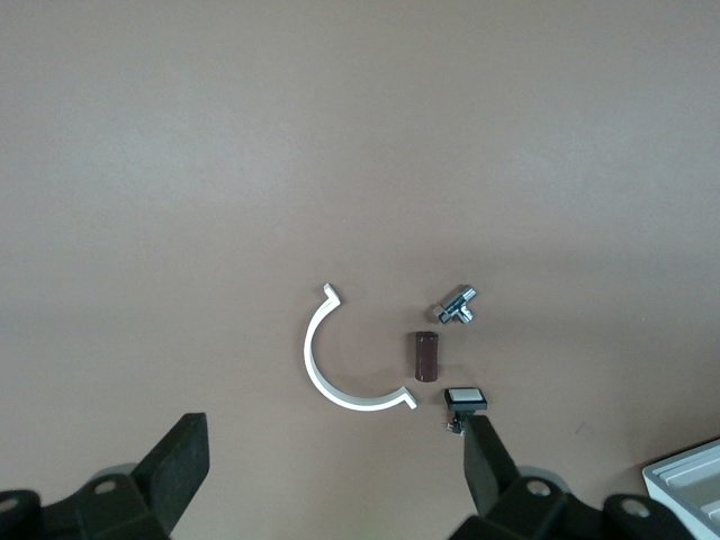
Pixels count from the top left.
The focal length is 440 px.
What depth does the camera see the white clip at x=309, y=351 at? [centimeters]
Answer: Somewhere near 56.5 centimeters.
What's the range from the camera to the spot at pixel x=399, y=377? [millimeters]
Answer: That's 590 millimeters.
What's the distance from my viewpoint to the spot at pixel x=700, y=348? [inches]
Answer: I'd say 23.6 inches.
